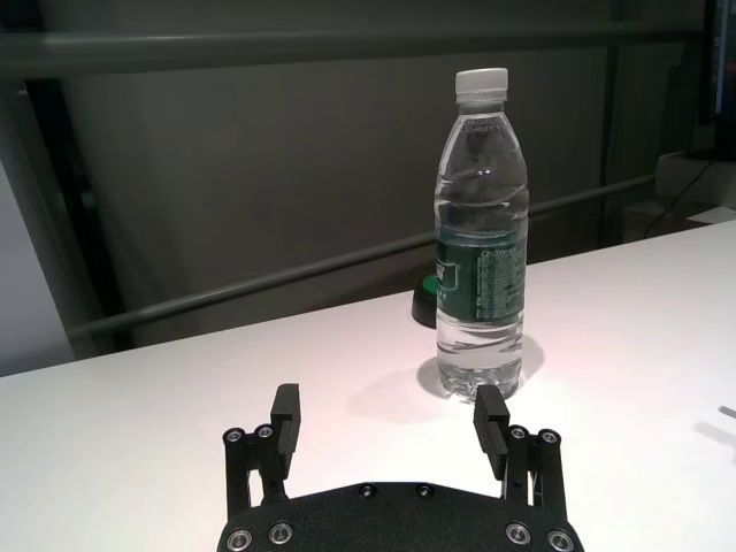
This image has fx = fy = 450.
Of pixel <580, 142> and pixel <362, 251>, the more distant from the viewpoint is pixel <580, 142>.
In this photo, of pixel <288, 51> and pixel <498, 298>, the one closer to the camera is pixel <498, 298>.
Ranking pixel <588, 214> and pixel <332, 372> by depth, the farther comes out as pixel <588, 214>.
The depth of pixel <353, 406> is thirty-four centimetres.
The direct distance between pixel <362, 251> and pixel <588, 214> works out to eighty-eight centimetres.
